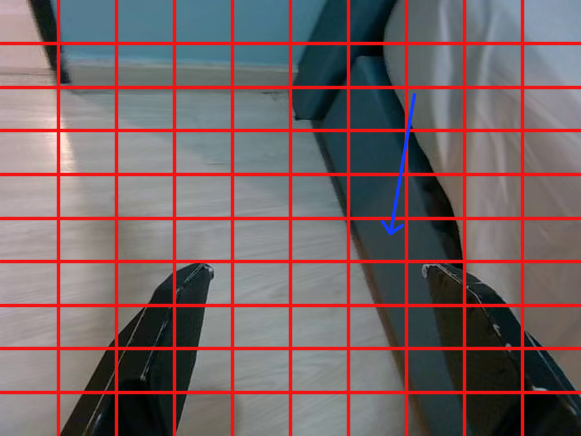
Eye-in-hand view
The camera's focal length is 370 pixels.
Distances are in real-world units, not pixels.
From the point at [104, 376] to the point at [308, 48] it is 0.833 metres.
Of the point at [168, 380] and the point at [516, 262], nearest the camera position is the point at [168, 380].
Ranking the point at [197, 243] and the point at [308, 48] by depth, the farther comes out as the point at [308, 48].
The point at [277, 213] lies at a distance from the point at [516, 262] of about 0.442 metres.
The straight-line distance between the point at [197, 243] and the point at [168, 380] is 0.598 metres.
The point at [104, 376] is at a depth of 0.066 metres.
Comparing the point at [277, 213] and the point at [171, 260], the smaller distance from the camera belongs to the point at [171, 260].
